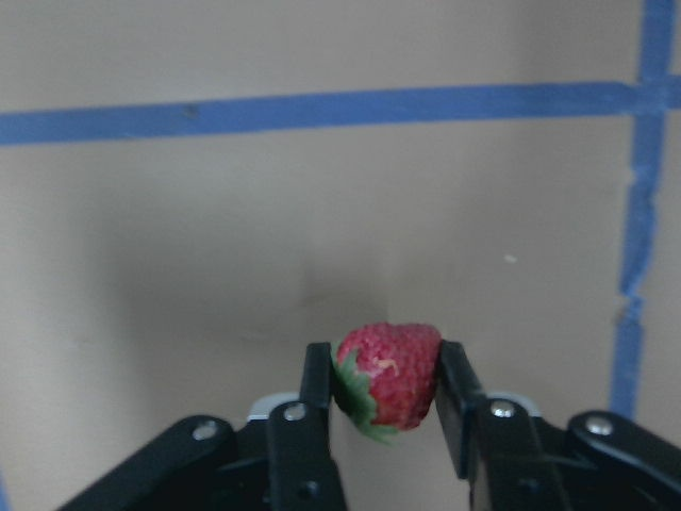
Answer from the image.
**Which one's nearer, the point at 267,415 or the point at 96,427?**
The point at 267,415.

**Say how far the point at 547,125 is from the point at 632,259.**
5.3 centimeters.

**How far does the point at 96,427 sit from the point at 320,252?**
10.4 centimeters.

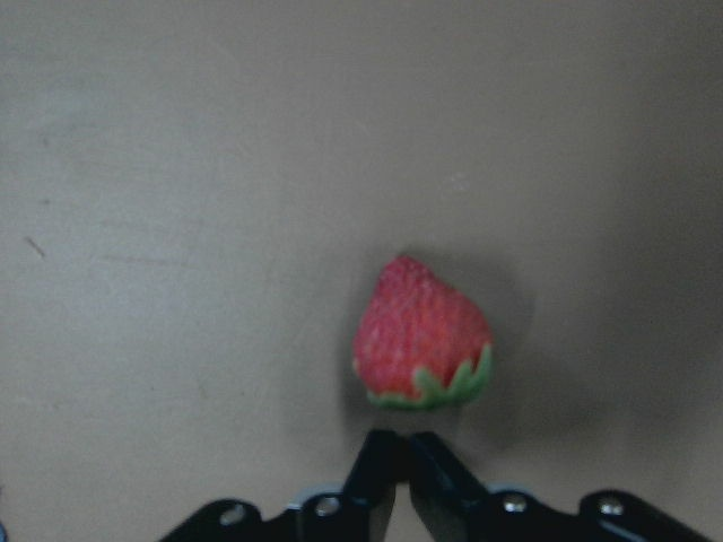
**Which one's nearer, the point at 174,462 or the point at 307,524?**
The point at 307,524.

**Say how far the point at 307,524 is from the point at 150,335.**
7.0 centimeters.

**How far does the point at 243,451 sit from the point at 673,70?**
14.8 centimeters.

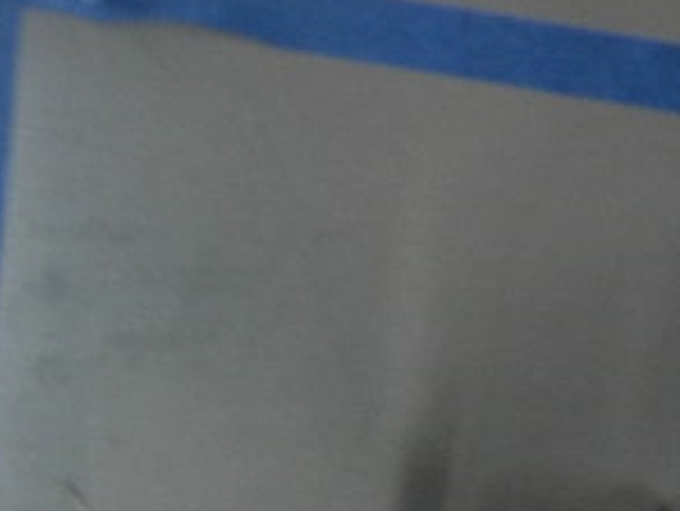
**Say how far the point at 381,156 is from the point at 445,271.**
2.1 centimeters.

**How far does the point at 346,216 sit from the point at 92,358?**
4.9 centimeters.

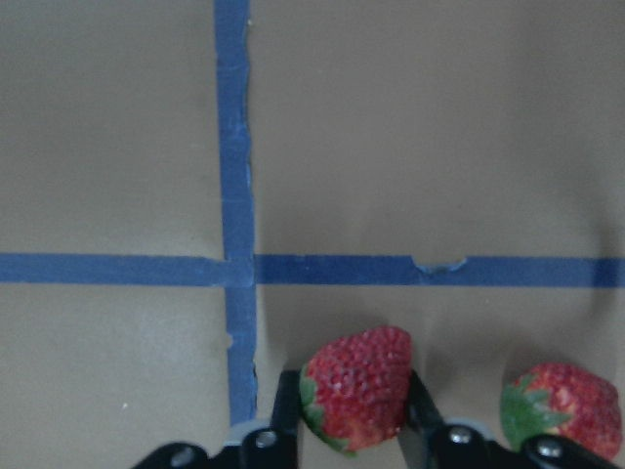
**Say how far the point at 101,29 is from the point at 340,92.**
7.0 centimeters.

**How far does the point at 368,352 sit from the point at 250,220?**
5.3 centimeters.

